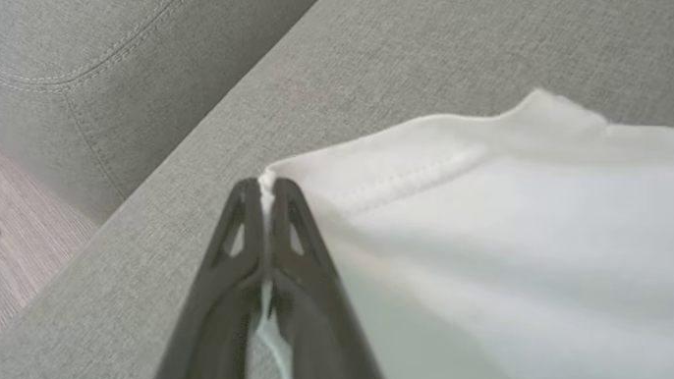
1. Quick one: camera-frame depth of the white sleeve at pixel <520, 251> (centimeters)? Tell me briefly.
15.6 centimetres or so.
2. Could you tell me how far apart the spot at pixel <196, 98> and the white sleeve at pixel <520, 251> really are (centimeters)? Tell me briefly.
Roughly 26.4 centimetres.
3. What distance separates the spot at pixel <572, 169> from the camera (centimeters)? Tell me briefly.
It's about 16.4 centimetres away.
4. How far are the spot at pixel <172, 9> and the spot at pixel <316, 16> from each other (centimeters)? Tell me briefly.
Approximately 12.3 centimetres.
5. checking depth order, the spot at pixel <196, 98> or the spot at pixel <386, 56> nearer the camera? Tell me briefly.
Closer: the spot at pixel <386, 56>
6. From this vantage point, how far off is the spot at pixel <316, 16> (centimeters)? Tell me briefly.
Roughly 26.6 centimetres from the viewpoint.
